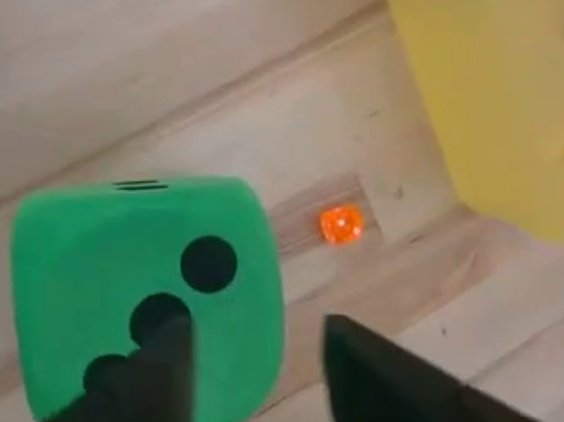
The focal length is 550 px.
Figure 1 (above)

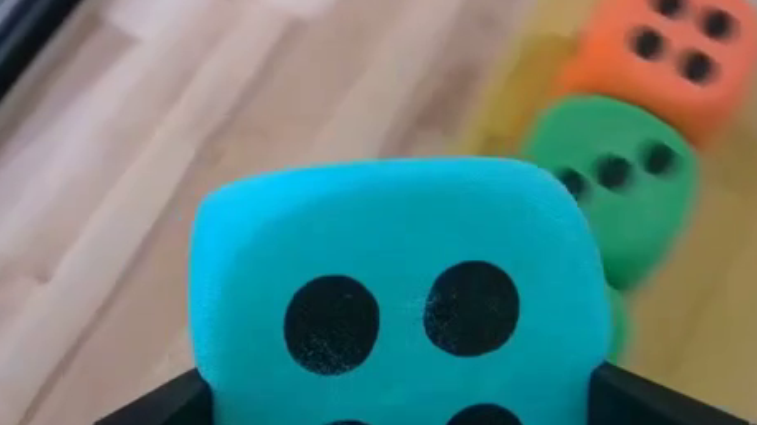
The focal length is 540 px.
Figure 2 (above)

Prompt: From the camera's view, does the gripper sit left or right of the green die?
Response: Left

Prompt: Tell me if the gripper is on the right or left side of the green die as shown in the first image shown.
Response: Right

